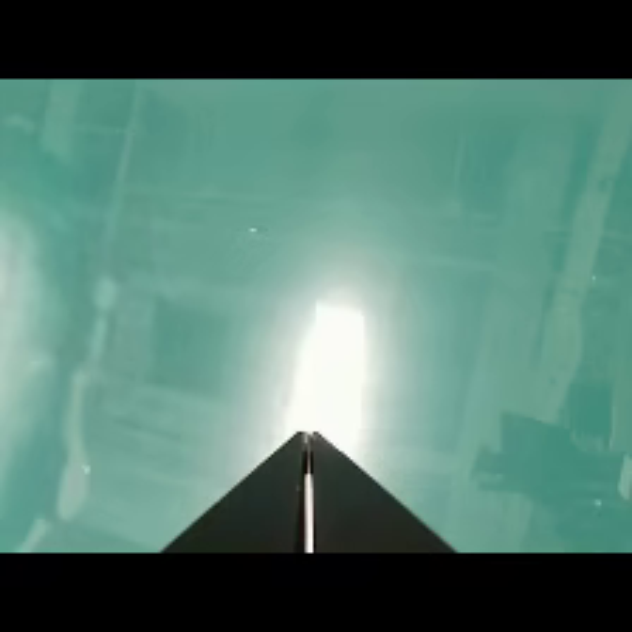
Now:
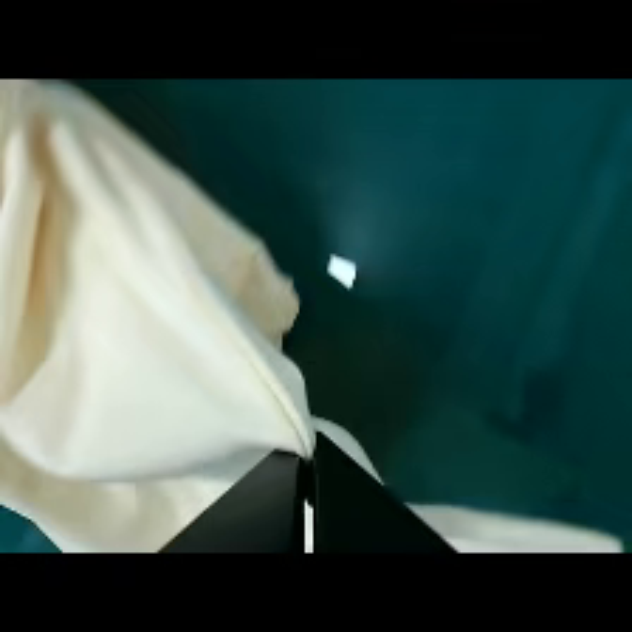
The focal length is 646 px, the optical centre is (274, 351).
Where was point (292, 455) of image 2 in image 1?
on the gripper
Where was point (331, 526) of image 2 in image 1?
on the gripper
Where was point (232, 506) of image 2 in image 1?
on the gripper
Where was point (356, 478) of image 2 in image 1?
on the gripper
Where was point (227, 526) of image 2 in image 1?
on the gripper
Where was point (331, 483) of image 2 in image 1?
on the gripper
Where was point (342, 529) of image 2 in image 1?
on the gripper
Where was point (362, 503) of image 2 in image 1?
on the gripper
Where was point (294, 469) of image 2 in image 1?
on the gripper
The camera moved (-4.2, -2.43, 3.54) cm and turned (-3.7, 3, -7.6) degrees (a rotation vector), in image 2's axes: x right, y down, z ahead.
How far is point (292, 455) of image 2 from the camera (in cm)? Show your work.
Match in image 1: it moves with the camera, so can't triangulate
Depth ≈ 14.9 cm
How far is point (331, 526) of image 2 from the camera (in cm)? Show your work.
Match in image 1: it moves with the camera, so can't triangulate
Depth ≈ 11.7 cm
